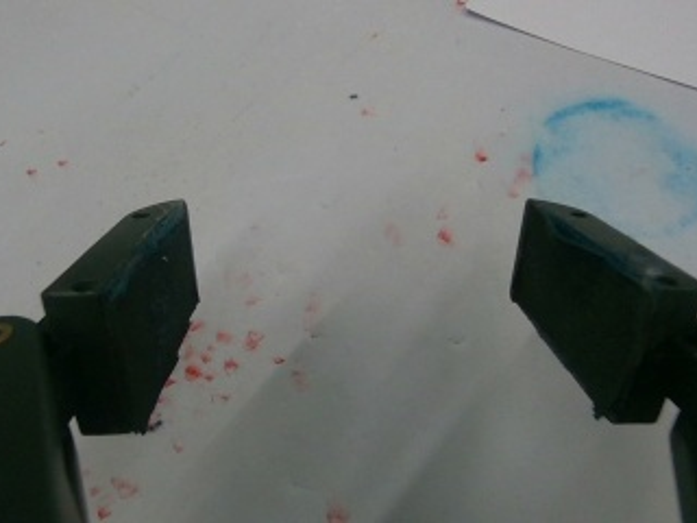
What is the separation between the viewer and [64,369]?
74 millimetres

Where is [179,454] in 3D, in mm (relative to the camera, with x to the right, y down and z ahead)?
(-42, 48, 116)

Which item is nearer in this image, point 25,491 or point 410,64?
point 25,491

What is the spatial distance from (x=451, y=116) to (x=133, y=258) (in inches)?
4.31

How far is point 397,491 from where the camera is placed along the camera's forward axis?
10.7 cm

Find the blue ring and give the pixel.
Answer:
(634,153)

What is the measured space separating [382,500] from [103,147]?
0.148 meters

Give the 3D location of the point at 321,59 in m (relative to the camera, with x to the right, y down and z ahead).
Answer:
(-0.010, -0.073, 0.172)

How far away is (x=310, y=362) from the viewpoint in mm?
122

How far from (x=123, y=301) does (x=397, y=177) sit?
0.091 m

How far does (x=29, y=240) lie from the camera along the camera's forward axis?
152 millimetres

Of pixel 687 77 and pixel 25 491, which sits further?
pixel 687 77

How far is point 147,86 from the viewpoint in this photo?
17.8 centimetres

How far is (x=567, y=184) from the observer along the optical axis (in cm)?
13.6

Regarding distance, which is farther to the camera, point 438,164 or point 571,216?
point 438,164

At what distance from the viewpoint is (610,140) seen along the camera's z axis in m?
0.140

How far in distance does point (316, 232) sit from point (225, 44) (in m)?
0.096

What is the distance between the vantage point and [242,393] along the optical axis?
0.121 metres
